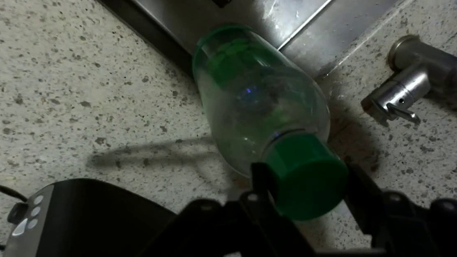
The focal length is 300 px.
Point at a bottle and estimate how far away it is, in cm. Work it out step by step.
Location: (264, 99)
Opposite edges: (214, 139), (326, 103)
Size in the image = √((326 − 214)² + (139 − 103)²) = 118 px
Actual size ≈ 7.6 cm
Distance = focal length × actual size ÷ size in the image = 300 × 7.6 ÷ 118 = 19.3 cm
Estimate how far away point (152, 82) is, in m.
0.39
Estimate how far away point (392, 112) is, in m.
0.44
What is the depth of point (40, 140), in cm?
38.9
